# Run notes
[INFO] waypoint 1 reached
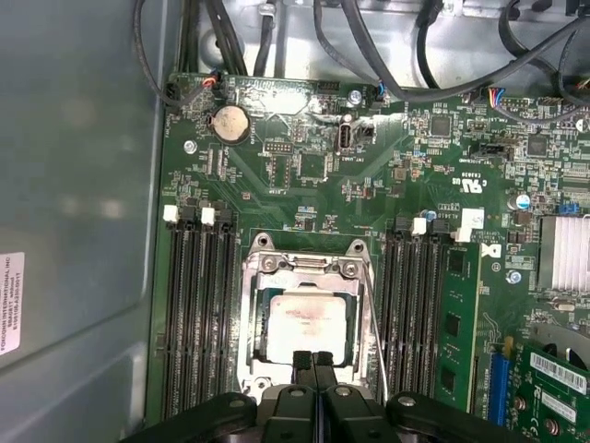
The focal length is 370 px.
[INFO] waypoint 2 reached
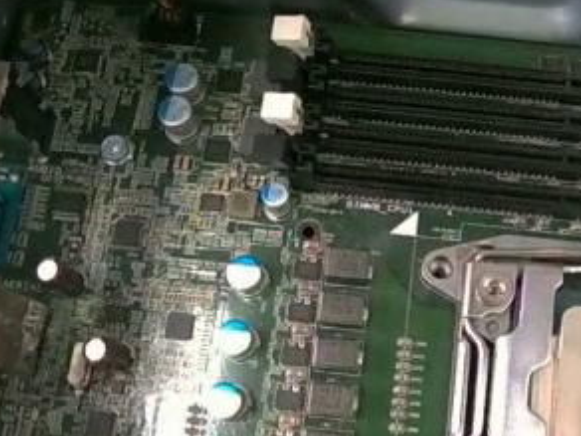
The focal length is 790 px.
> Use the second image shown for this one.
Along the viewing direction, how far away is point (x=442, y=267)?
Around 18.4 cm.
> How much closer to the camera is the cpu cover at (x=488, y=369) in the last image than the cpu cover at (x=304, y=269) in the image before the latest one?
3.7 cm.
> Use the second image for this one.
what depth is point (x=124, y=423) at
Around 18.2 cm.
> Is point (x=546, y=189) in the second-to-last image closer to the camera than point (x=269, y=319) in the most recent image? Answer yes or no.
No.
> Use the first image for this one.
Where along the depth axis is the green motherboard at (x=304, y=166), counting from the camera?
Around 21.4 cm.
